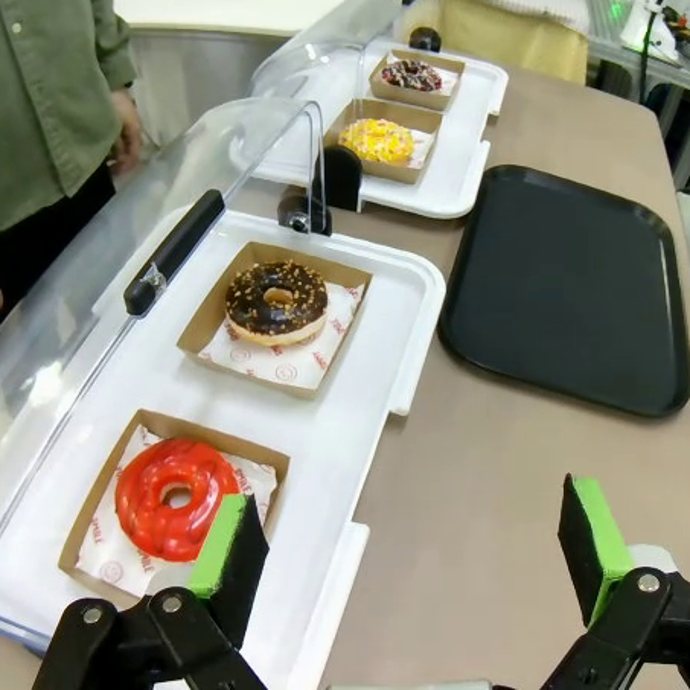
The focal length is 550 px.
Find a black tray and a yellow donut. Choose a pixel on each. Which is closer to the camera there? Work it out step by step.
Black tray: at (567, 302), depth ≈ 55.8 cm
Yellow donut: at (376, 140), depth ≈ 65.6 cm
Comparison: 55.8 < 65.6
Closer to the camera: black tray
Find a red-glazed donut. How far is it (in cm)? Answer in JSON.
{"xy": [166, 530], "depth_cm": 33.9}
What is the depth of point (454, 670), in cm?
32.9
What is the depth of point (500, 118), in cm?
80.7
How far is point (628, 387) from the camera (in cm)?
49.3
